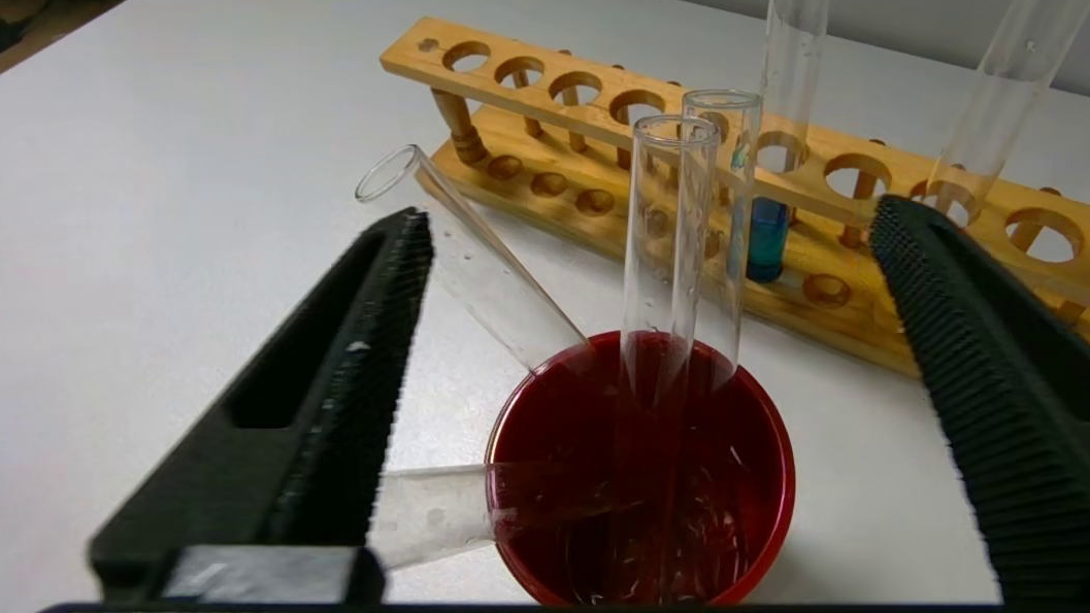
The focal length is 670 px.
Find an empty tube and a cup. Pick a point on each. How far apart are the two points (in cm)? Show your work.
Empty tube: at (1017, 46), depth ≈ 16.5 cm
Cup: at (783, 479), depth ≈ 16.9 cm
Gap across the image ≈ 12.2 cm
Depth gap = 16.9 - 16.5 = 0.4 cm
Total distance = sqrt(gap across the image^2 + depth gap^2) = sqrt(12.2^2 + 0.4^2) = 12.2 cm
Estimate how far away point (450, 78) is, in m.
0.29
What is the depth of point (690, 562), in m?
0.19
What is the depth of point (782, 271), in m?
0.30
